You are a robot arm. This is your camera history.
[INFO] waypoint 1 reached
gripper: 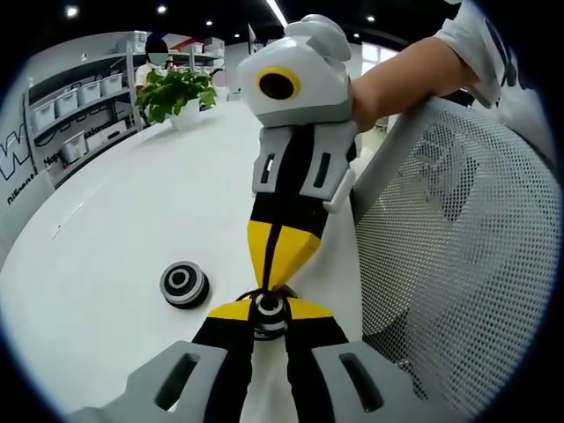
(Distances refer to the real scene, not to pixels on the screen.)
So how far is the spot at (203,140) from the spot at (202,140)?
0.3 cm
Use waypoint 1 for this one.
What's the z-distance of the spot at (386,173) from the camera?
21.8 cm
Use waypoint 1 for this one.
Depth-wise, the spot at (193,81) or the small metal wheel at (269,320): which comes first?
the small metal wheel at (269,320)
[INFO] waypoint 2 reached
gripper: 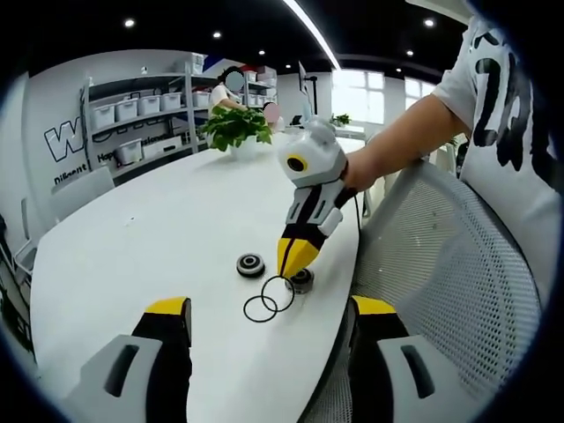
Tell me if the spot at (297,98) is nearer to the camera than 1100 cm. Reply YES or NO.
YES
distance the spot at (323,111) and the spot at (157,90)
412.2 cm
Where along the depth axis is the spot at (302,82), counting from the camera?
162.3 cm
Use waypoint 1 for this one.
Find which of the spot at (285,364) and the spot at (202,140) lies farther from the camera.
the spot at (202,140)
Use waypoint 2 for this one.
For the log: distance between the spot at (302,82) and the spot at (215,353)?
217.7 cm
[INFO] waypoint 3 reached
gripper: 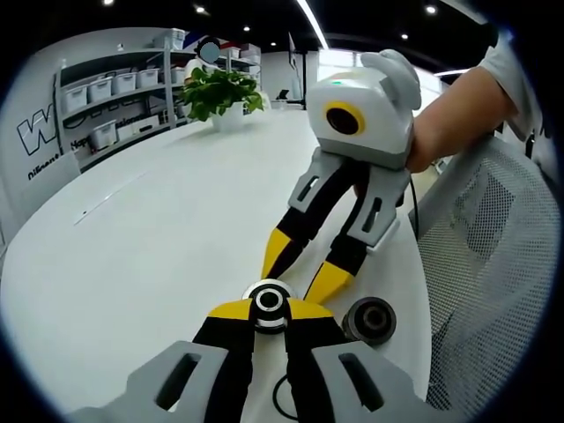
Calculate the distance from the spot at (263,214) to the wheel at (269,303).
13.0 cm
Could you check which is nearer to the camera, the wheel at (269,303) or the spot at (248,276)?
the wheel at (269,303)
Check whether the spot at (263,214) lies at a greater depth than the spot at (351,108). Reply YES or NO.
YES
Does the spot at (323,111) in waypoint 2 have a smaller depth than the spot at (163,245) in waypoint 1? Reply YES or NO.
NO
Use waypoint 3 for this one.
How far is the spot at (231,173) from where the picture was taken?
34.1 cm
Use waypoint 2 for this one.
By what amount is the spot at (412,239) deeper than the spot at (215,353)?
5.5 cm
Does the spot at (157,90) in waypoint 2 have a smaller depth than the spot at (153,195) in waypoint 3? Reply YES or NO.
NO
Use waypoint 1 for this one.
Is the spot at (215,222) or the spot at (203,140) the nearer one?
the spot at (215,222)
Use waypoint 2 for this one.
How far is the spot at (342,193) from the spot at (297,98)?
529.5 cm
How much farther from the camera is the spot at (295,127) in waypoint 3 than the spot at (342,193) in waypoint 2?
53.4 cm
